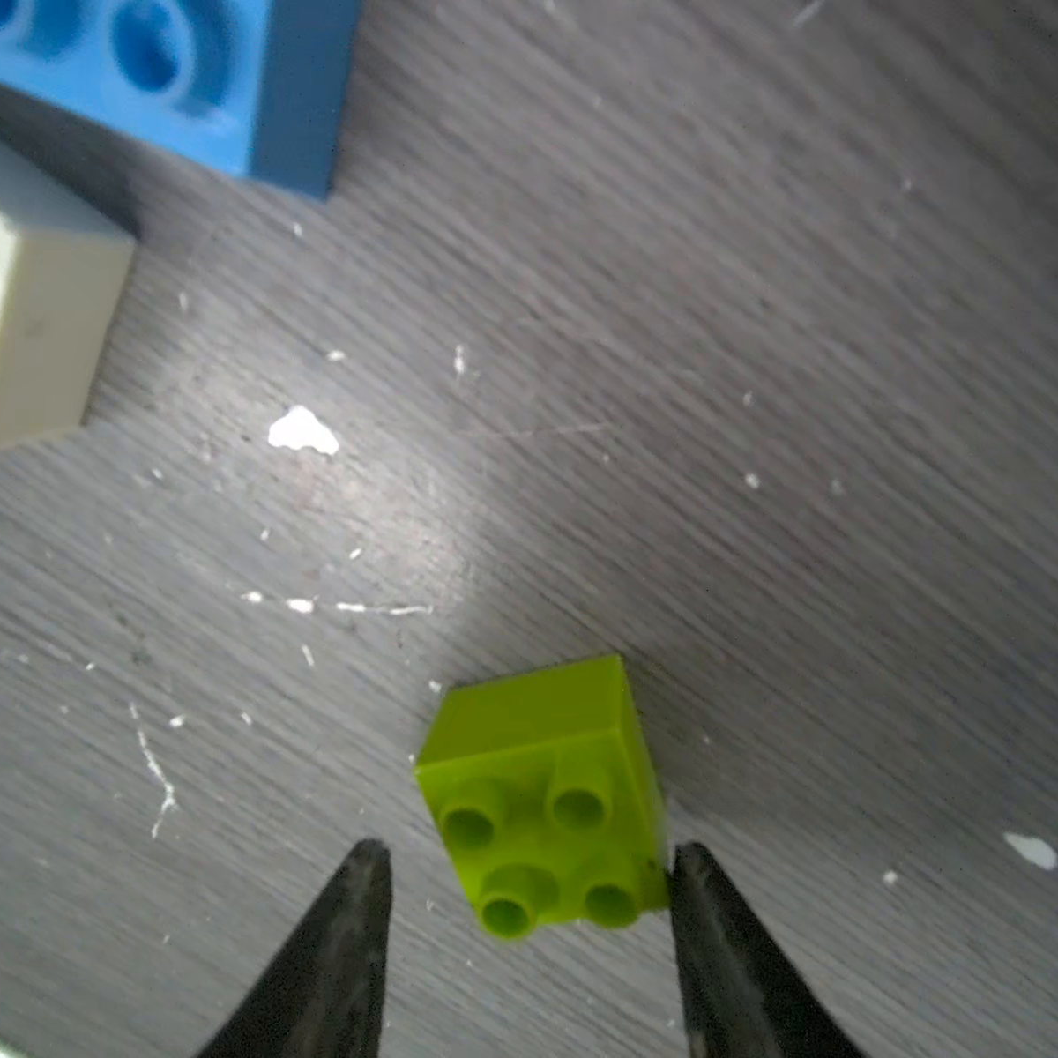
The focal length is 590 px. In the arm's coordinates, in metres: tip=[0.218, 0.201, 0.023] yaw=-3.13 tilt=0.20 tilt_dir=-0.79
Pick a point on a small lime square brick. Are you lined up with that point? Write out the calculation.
Small lime square brick: at (549, 799)
Where the gripper would land: (591, 874)
Offset right in the image ≈ -0.005 m
Offset up in the image ≈ 0.021 m
Image right, in the arm's axes = (cos(yaw), sin(yaw)) = (cos(-3.13), sin(-3.13)) = (-1.000, -0.012)
Image up, in the arm's axes = (-sin(yaw), cos(yaw)) = (0.012, -1.000)
Move = offset right × image right + offset up × image up = -0.005 × (-1.000, -0.012) + 0.021 × (0.012, -1.000) = (0.005, -0.021) m
Target = tip + move = (0.218, 0.201) + (0.005, -0.021) = (0.223, 0.180) m
Distance to move = √(0.005² + (-0.021)²) = 0.022 m
Lined up (within 0.02 m)? 0.022 ≥ 0.02, so no
